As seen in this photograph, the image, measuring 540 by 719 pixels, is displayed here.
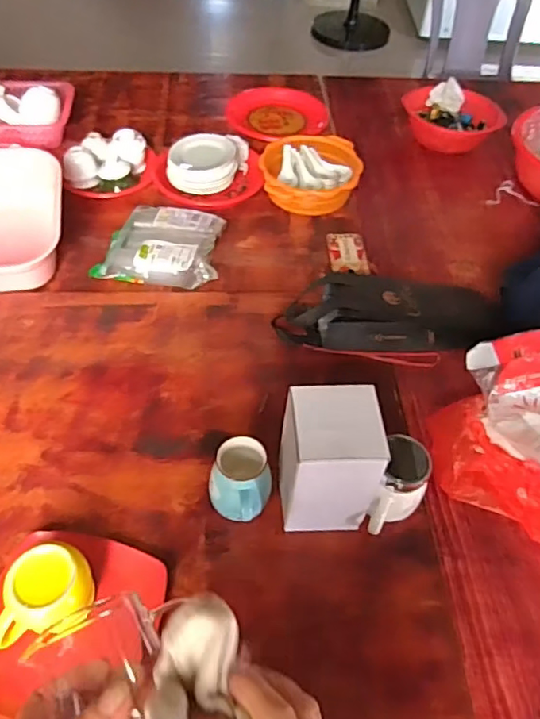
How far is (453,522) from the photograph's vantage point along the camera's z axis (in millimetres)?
814

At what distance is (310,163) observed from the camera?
126.6 cm

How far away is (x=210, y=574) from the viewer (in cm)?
74.9

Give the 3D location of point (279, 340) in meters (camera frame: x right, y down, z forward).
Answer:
(0.017, -0.032, 0.991)

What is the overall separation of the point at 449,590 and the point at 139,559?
402 mm

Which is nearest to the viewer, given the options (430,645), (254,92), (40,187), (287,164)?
(430,645)

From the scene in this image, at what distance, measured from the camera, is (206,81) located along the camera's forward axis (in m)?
1.608

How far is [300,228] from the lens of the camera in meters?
1.219

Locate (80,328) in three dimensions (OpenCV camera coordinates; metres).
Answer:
(-0.333, -0.054, 1.005)

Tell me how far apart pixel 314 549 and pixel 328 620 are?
98 mm

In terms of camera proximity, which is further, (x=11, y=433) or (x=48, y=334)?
(x=48, y=334)

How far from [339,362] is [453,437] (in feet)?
0.720

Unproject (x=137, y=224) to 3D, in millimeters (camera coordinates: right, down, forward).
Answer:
(-264, -271, 1141)

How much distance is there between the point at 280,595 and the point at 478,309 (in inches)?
22.98

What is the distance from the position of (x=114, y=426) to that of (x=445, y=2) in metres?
1.975

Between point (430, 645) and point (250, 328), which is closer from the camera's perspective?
point (430, 645)

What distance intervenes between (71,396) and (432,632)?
617mm

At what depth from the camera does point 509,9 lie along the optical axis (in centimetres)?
199.5

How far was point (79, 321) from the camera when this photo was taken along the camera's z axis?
40.17 inches

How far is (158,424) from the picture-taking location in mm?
895

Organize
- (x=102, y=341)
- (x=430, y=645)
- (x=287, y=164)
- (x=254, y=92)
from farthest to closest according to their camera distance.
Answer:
1. (x=254, y=92)
2. (x=287, y=164)
3. (x=102, y=341)
4. (x=430, y=645)

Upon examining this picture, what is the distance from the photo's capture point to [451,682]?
69.1cm
